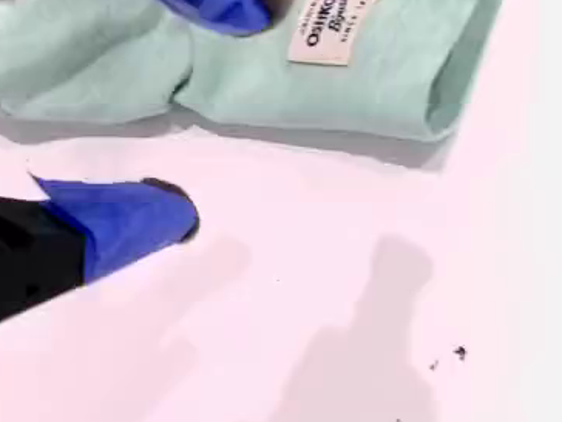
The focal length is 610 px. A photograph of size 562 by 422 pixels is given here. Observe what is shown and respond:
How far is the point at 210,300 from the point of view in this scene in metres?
0.185

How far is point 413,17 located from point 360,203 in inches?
1.84

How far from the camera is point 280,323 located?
17.1 centimetres

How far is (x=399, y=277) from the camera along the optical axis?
0.154m

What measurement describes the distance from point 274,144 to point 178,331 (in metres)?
0.066

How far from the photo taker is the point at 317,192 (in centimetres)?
16.9

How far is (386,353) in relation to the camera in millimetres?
154

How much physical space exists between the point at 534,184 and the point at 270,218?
0.070 m

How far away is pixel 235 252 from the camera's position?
18.2 cm

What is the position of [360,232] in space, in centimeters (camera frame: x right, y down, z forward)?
(2.0, 0.6, 16.1)

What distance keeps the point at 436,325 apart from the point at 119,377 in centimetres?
11.2

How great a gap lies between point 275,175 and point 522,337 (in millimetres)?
78

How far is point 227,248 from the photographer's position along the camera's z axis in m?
0.183

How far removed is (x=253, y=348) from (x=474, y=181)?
0.076 metres

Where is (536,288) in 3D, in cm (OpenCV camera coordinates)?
(5.6, 1.7, 13.7)

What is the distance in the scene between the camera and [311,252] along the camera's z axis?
168 millimetres

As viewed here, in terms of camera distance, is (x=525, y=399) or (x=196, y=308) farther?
(x=196, y=308)

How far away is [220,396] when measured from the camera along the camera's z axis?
17.9 cm

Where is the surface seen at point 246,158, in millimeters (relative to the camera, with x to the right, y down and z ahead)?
(-11, -15, 183)
